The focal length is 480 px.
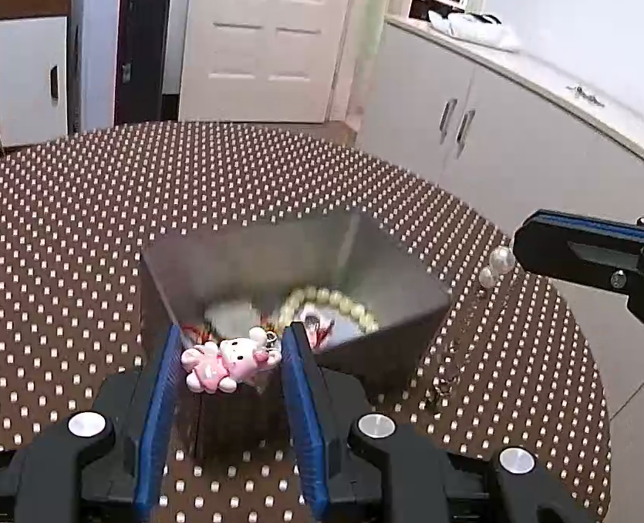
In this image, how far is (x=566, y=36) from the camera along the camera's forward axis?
126.1cm

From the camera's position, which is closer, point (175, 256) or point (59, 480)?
point (59, 480)

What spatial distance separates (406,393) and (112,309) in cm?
18.8

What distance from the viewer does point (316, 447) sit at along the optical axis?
8.0 centimetres

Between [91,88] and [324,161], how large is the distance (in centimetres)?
142.4

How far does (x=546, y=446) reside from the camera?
26.4 cm

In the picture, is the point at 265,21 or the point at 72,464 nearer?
the point at 72,464

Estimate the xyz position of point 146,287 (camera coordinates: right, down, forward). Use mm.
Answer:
(-84, 14, 218)

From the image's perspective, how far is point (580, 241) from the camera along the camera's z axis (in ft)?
0.430

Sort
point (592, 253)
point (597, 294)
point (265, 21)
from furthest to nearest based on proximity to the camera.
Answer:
point (265, 21), point (597, 294), point (592, 253)

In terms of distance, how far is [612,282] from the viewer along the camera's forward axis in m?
0.121

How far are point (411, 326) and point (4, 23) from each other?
152.5 centimetres

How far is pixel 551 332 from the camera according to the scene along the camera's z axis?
35.9 cm

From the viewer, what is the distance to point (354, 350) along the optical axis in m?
0.214

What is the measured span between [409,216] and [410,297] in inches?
7.41

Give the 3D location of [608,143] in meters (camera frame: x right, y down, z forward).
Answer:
(0.597, -0.216, 0.815)

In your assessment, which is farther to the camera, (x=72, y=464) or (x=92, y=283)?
(x=92, y=283)

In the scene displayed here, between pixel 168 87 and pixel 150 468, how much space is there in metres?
2.339

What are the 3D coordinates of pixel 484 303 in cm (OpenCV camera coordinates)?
(13.3, 3.5, 36.9)

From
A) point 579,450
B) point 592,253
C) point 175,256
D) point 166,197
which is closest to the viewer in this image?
point 592,253

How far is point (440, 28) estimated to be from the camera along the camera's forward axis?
1.245 m

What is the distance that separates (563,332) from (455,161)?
0.911 m

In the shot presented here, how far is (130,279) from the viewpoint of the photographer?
29.8cm
